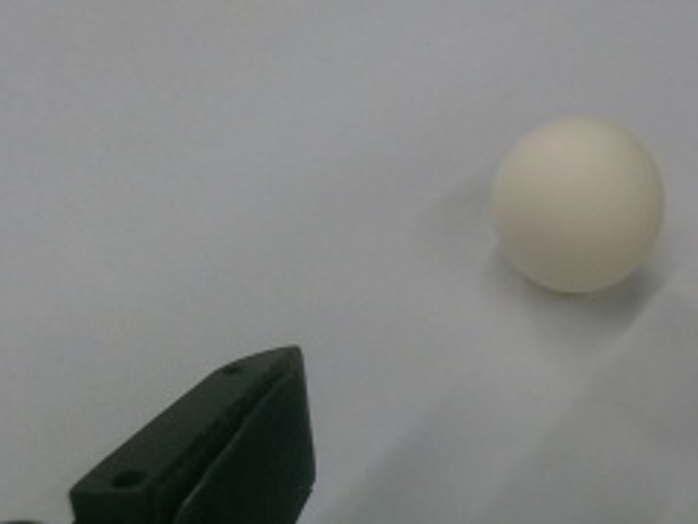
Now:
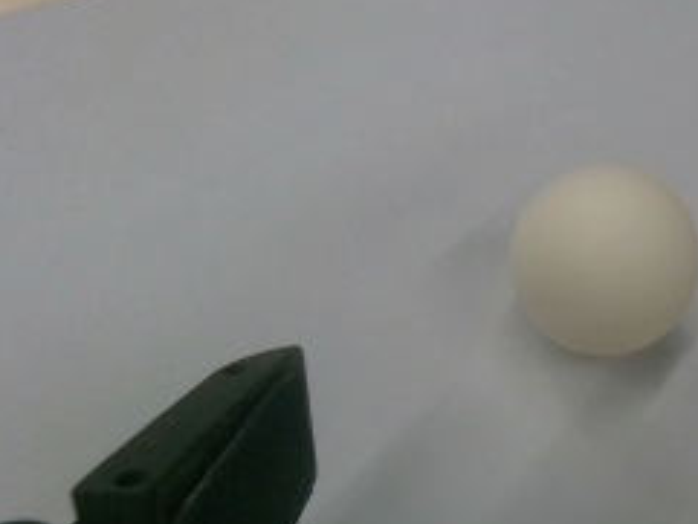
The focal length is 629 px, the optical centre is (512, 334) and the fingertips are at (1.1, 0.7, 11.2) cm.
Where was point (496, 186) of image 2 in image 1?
[481, 149]
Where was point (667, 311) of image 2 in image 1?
[636, 248]
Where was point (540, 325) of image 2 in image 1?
[522, 269]
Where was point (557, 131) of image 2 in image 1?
[538, 99]
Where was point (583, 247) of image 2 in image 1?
[558, 188]
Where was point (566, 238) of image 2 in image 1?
[542, 182]
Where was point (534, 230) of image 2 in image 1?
[513, 177]
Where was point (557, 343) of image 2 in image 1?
[538, 284]
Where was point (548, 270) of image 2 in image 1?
[527, 213]
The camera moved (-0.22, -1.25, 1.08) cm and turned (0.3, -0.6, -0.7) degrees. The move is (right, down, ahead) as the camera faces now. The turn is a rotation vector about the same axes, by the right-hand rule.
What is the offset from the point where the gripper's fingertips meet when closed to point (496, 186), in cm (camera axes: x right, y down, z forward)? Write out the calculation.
Same point in image 1: (481, 149)
Lens distortion: small
With the camera's turn undone = (481, 149) rotated by (-0.3, 0.6, 0.7) degrees = (490, 152)
Disparity in y = 152 - 186 = -34 px
Pixels from centre = 152 - 334 = -182 px
Depth = (focal length * move down - pixels from centre * move ahead) / disparity = (629 * (-1.25) - (-182) * 1.08) / (-34) = (-786.25 - (-196.56)) / (-34) = -589.69 / (-34) = 17.3 cm
Right of the camera = (x - centre x) * depth / focal length = (496 - 512) * 17.3 / 629 = -0.4 cm
Down from the camera = (y - centre y) * depth / focal length = (186 - 334) * 17.3 / 629 = -4.1 cm
Offset = (right, down, depth) - fingertips = (-0.4, -4.1, 17.3) - (1.1, 0.7, 11.2) = (-1.5, -4.8, 6.1) cm
Between the fingers? no
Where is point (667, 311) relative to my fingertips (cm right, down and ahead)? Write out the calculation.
Same point in image 1: (636, 248)
Lens distortion: small
With the camera's turn undone = (636, 248) rotated by (-0.3, 0.6, 0.7) degrees = (644, 253)
Disparity in y = 253 - 311 = -58 px
Pixels from centre = 253 - 334 = -81 px
Depth = (focal length * move down - pixels from centre * move ahead) / disparity = (629 * (-1.25) - (-81) * 1.08) / (-58) = (-786.25 - (-87.48)) / (-58) = -698.77 / (-58) = 12.0 cm
Right of the camera = (x - centre x) * depth / focal length = (667 - 512) * 12.0 / 629 = 3.0 cm
Down from the camera = (y - centre y) * depth / focal length = (311 - 334) * 12.0 / 629 = -0.4 cm
Offset = (right, down, depth) - fingertips = (3.0, -0.4, 12.0) - (1.1, 0.7, 11.2) = (1.9, -1.1, 0.8) cm
Between the fingers? maybe
